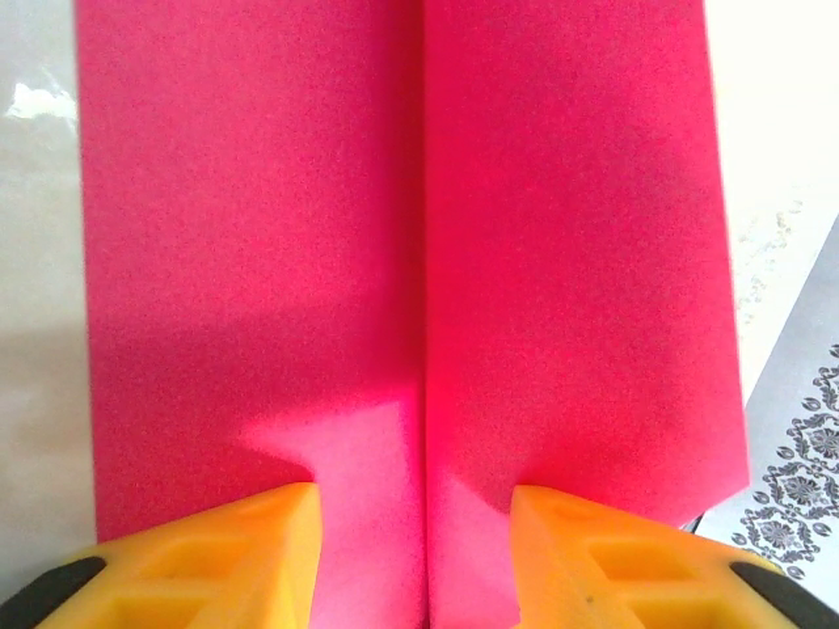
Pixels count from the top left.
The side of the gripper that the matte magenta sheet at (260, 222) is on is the left.
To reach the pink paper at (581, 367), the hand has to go right.
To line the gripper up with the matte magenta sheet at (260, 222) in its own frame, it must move 0.055 m up.
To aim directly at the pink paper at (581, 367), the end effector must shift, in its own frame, up.
